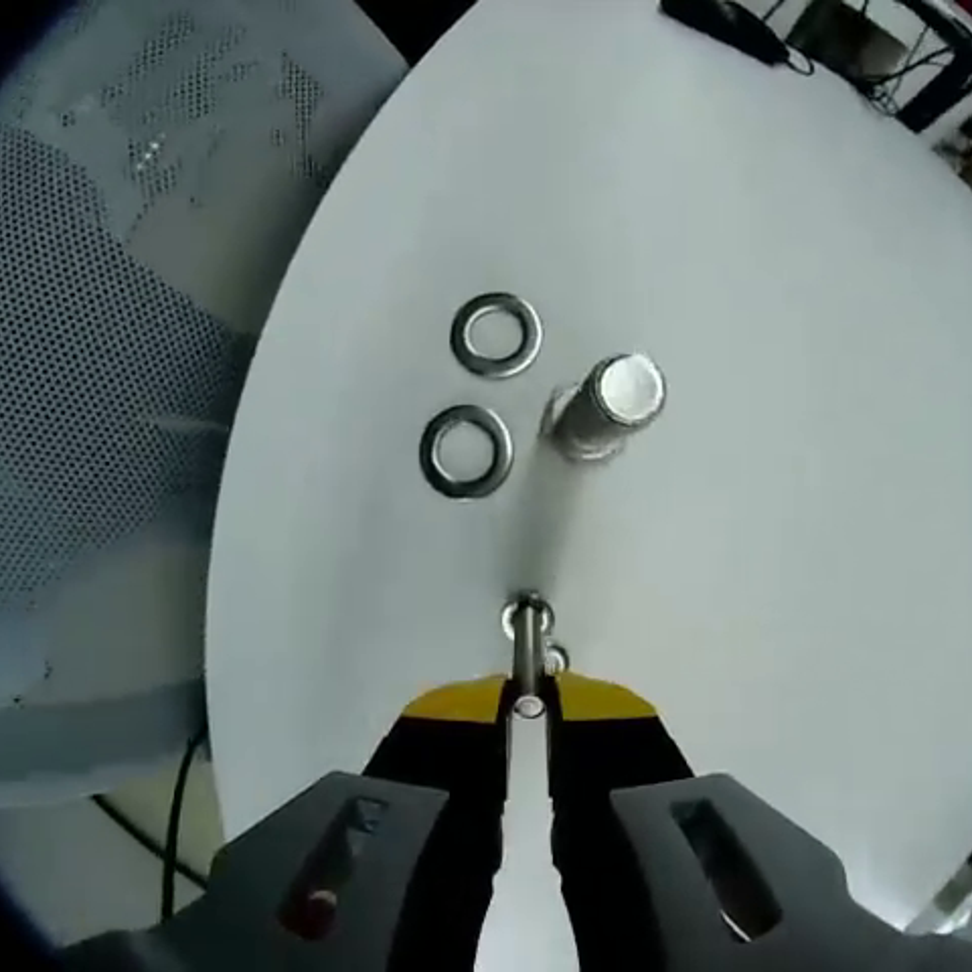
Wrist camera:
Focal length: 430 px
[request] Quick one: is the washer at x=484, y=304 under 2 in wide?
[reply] yes
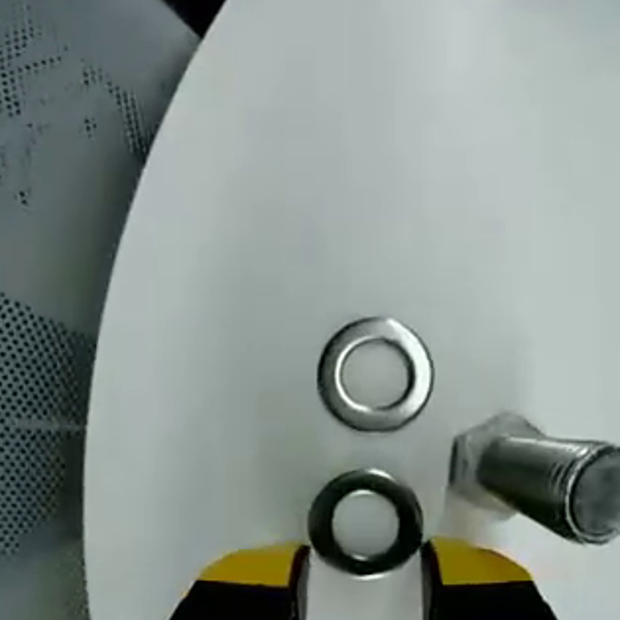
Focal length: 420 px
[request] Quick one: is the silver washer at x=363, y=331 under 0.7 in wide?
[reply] no
